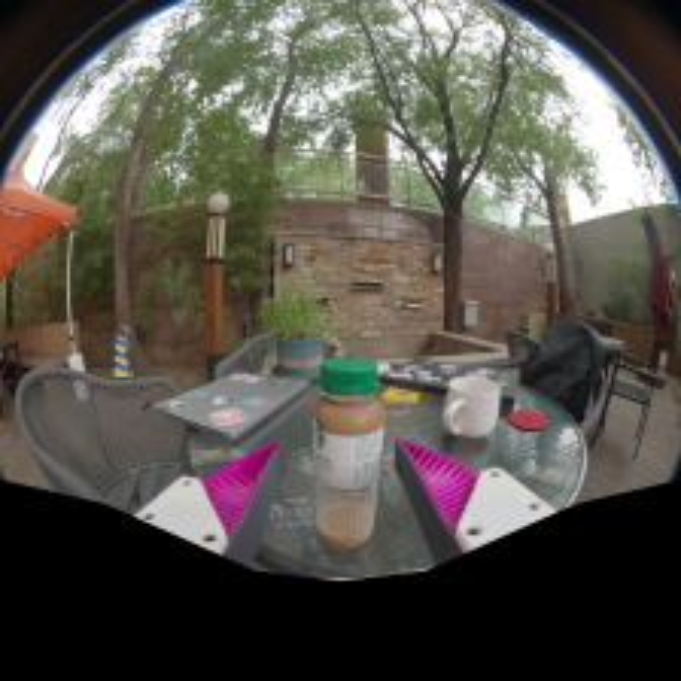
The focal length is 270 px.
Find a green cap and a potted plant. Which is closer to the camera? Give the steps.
Green cap: at (342, 375), depth ~ 18.2 cm
Potted plant: at (302, 323), depth ~ 65.5 cm
Compare the depths: 18.2 < 65.5
Answer: green cap
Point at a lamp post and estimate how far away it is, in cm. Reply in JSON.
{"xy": [214, 272], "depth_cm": 227.3}
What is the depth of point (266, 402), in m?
0.507
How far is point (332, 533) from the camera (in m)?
0.192
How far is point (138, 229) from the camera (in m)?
2.324
